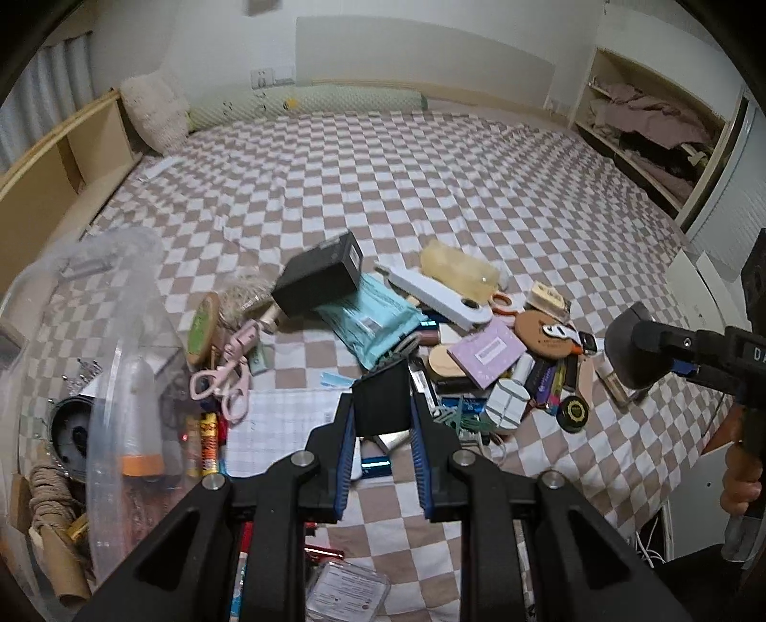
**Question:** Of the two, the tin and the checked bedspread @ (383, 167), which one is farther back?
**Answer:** the checked bedspread

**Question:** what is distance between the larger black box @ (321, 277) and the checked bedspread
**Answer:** 0.443 metres

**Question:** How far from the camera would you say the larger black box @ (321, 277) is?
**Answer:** 0.318 metres

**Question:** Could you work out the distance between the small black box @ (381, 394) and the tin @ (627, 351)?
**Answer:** 0.157 metres

